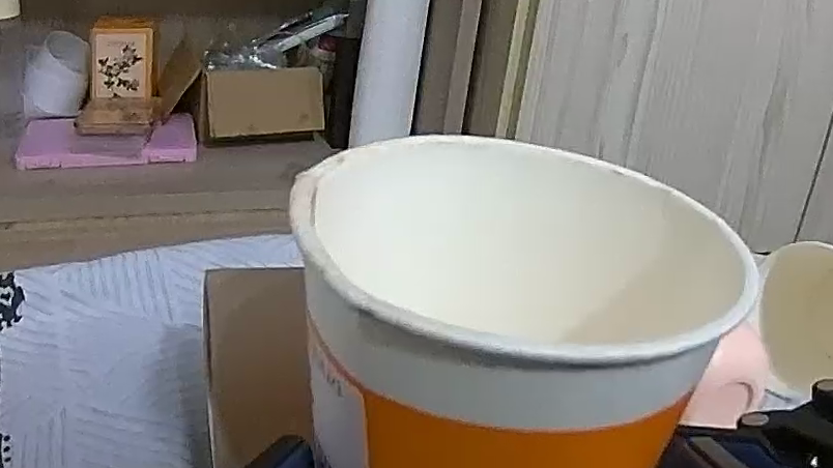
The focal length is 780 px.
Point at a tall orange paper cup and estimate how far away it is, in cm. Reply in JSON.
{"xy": [516, 311], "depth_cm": 16.8}
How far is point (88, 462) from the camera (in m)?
0.237
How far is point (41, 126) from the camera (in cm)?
67.1
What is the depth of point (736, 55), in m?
0.695
